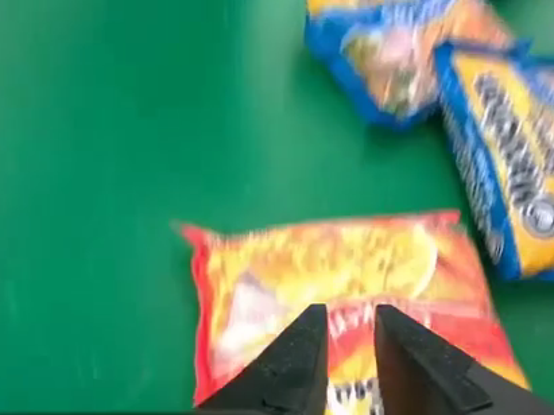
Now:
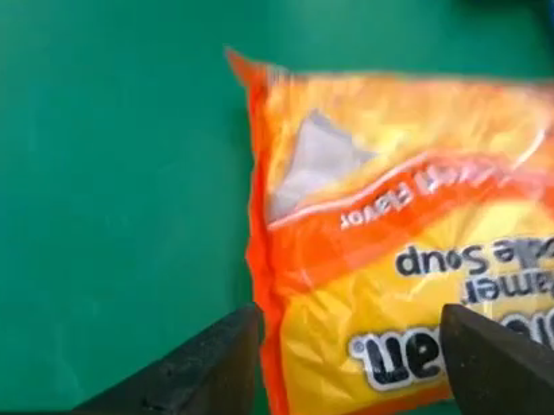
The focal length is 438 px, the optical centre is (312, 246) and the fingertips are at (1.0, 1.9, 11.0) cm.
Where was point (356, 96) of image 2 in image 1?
[280, 252]
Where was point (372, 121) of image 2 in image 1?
[292, 275]
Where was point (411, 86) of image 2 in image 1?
[325, 237]
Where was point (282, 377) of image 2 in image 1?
out of view
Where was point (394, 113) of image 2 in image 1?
[310, 264]
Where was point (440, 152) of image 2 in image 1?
[347, 298]
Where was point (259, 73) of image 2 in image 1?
[201, 238]
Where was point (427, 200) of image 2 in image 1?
[338, 341]
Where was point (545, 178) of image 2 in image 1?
[434, 309]
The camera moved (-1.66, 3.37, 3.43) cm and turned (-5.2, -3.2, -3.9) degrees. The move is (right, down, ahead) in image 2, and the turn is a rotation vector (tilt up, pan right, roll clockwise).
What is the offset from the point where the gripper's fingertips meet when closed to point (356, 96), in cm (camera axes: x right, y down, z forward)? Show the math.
In image 1: (280, 252)
Lens distortion: small
With the camera's turn undone = (280, 252) rotated by (5.2, 3.2, 3.9) degrees = (305, 211)
Disparity in y = 211 - 96 = 115 px
Pixels from centre = 211 - 246 = -35 px
Depth = (focal length × move down - pixels from centre × move ahead) / disparity = (438 × 3.37 - (-35) × 3.43) / 115 = (1476.06 - (-120.05)) / 115 = 1596.11 / 115 = 13.9 cm
Right of the camera = (x - centre x) × depth / focal length = (356 - 312) × 13.9 / 438 = 1.4 cm
Down from the camera = (y - centre y) × depth / focal length = (96 - 246) × 13.9 / 438 = -4.8 cm
From the fingertips = (right, down, depth) - fingertips = (1.4, -4.8, 13.9) - (1.0, 1.9, 11.0) = (0.4, -6.7, 2.9) cm
Between the fingers? no
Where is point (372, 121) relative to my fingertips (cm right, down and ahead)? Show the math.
In image 1: (292, 275)
Lens distortion: small
With the camera's turn undone = (292, 275) rotated by (5.2, 3.2, 3.9) degrees = (316, 235)
Disparity in y = 235 - 121 = 114 px
Pixels from centre = 235 - 246 = -11 px
Depth = (focal length × move down - pixels from centre × move ahead) / disparity = (438 × 3.37 - (-11) × 3.43) / 114 = (1476.06 - (-37.73)) / 114 = 1513.79 / 114 = 13.3 cm
Right of the camera = (x - centre x) × depth / focal length = (372 - 312) × 13.3 / 438 = 1.8 cm
Down from the camera = (y - centre y) × depth / focal length = (121 - 246) × 13.3 / 438 = -3.8 cm
From the fingertips = (right, down, depth) - fingertips = (1.8, -3.8, 13.3) - (1.0, 1.9, 11.0) = (0.8, -5.7, 2.3) cm
Between the fingers? no
